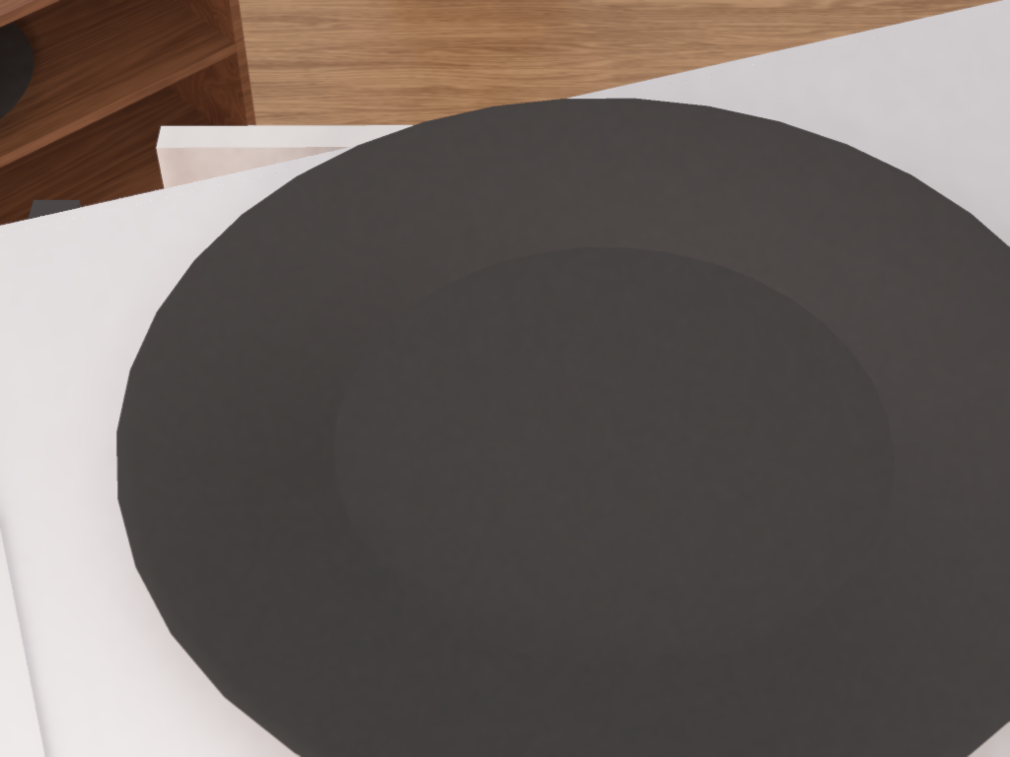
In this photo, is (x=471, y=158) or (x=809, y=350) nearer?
(x=809, y=350)

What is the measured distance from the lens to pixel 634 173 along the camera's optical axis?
0.496 meters

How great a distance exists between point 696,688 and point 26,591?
15.8cm

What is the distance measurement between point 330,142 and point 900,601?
26.87 inches

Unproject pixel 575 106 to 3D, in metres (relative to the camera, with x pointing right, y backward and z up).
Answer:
(0.021, -0.510, 0.079)

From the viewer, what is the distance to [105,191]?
5.874ft

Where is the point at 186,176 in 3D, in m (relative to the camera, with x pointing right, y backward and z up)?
(-0.188, -1.038, 0.119)

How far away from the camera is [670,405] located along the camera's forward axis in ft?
1.458

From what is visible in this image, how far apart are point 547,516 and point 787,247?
0.113 meters

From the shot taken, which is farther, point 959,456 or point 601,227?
point 601,227

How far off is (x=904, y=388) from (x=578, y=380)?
0.272 feet

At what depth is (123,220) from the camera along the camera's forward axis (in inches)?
19.74

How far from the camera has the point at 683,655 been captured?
1.286ft

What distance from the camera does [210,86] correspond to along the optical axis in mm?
1824

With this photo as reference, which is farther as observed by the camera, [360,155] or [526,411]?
[360,155]

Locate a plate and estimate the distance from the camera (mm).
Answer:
[587, 447], 435 mm

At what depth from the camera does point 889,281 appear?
1.529 ft

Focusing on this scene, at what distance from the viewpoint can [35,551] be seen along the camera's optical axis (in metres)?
0.419
